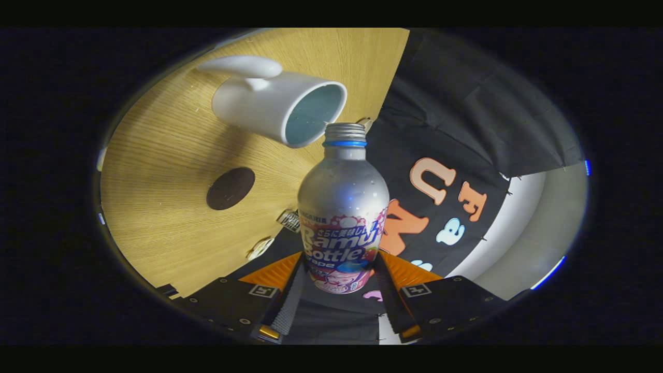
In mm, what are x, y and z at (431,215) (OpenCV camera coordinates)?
(491, 129, 776)

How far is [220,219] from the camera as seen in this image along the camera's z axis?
23.8cm

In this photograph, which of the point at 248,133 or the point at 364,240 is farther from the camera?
the point at 248,133

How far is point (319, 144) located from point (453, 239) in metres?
0.893

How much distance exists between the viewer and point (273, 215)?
1.566ft

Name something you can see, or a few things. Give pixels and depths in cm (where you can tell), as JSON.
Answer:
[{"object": "cup", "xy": [279, 106], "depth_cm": 9.3}, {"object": "bottle", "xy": [343, 207], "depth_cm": 9.2}, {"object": "coaster", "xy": [230, 188], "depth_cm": 21.9}, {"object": "table", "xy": [155, 171]}]

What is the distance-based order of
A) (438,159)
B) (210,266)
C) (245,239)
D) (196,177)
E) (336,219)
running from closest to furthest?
(336,219), (196,177), (210,266), (245,239), (438,159)

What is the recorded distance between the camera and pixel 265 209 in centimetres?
40.0

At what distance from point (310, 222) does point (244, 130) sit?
0.160 metres

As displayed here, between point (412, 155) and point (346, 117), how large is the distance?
0.494 m

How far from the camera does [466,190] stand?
2.441 ft

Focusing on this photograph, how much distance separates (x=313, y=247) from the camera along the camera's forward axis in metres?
0.111

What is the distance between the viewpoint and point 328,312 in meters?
0.787

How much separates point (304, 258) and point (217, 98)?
17.6 cm

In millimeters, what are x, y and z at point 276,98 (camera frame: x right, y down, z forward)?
(-40, -73, 92)

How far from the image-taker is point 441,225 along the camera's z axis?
0.769m

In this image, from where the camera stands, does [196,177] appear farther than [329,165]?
Yes

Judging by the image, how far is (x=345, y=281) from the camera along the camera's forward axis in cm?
11.9
